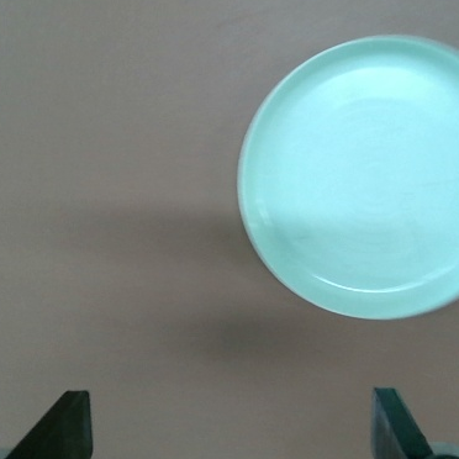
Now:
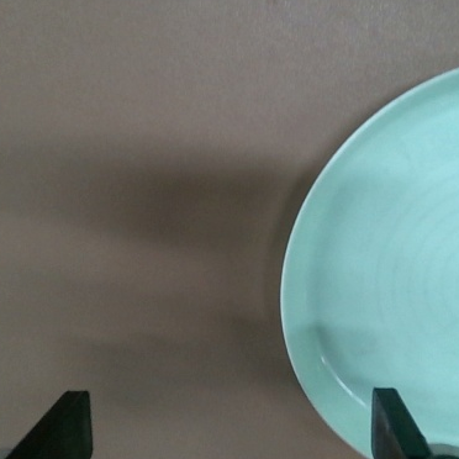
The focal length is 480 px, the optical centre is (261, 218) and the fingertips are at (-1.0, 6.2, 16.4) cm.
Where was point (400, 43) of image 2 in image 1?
[297, 41]
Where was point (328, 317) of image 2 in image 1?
[276, 213]
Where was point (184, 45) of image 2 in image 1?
[171, 58]
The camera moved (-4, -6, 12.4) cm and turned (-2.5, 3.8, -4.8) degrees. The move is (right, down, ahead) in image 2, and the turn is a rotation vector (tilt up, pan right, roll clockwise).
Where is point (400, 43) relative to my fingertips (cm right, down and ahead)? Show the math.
In image 1: (297, 41)
Lens distortion: small
Without the rotation = (297, 41) rotated by (2.5, -3.8, 4.8) degrees = (281, 20)
Shift in x = 281 - 400 = -119 px
Pixels from centre = 281 - 261 = 20 px
Depth = (focal length * move right - pixels from centre * move ahead) / shift = (480 * (-4) - 20 * 12.4) / (-119) = (-1920 - 248) / (-119) = -2168 / (-119) = 18.2 cm
Right of the camera = (x - centre x) * depth / focal length = (400 - 261) * 18.2 / 480 = 5.3 cm
Down from the camera = (y - centre y) * depth / focal length = (43 - 218) * 18.2 / 480 = -6.6 cm
From the fingertips = (right, down, depth) - fingertips = (5.3, -6.6, 18.2) - (-1.0, 6.2, 16.4) = (6.3, -12.8, 1.8) cm
If I closed now, would that point be between the fingertips? no
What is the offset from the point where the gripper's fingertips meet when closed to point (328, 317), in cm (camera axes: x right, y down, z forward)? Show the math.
In image 1: (276, 213)
Lens distortion: small
Without the rotation = (276, 213) rotated by (2.5, -3.8, 4.8) degrees = (245, 192)
Shift in y = 192 - 317 = -125 px
Pixels from centre = 192 - 218 = -26 px
Depth = (focal length * move down - pixels from centre * move ahead) / shift = (480 * (-6) - (-26) * 12.4) / (-125) = (-2880 - (-322.4)) / (-125) = -2557.6 / (-125) = 20.5 cm
Right of the camera = (x - centre x) * depth / focal length = (328 - 261) * 20.5 / 480 = 2.9 cm
Down from the camera = (y - centre y) * depth / focal length = (317 - 218) * 20.5 / 480 = 4.2 cm
From the fingertips = (right, down, depth) - fingertips = (2.9, 4.2, 20.5) - (-1.0, 6.2, 16.4) = (3.9, -2.0, 4.1) cm
If I closed now, would that point be between the fingertips? no
